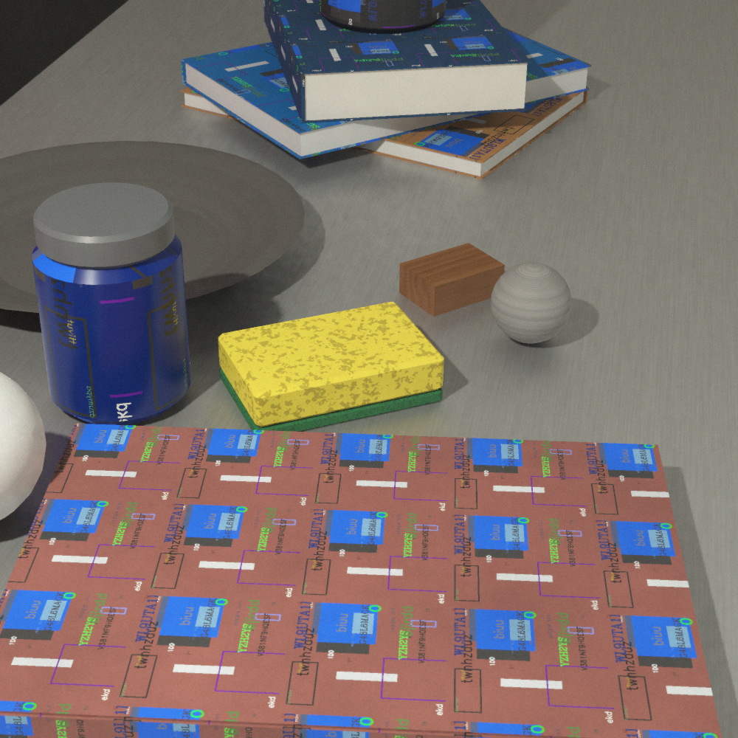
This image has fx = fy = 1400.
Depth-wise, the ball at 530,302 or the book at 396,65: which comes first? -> the ball
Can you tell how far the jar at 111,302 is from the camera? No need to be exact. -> 590mm
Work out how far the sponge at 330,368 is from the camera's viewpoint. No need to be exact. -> 625mm
